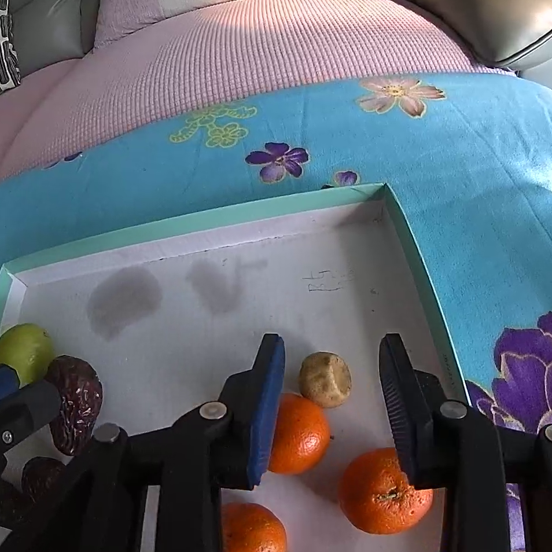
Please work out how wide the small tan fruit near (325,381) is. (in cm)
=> Something like 2.3 cm.
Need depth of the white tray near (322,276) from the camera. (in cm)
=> I'd say 20.2 cm.
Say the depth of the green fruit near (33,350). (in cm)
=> The green fruit near (33,350) sits about 15.1 cm away.
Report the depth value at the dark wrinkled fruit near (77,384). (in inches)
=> Depth: 5.5 in.
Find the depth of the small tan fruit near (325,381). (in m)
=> Close to 0.147 m.
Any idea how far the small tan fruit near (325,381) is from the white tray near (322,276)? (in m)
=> Approximately 0.069 m.
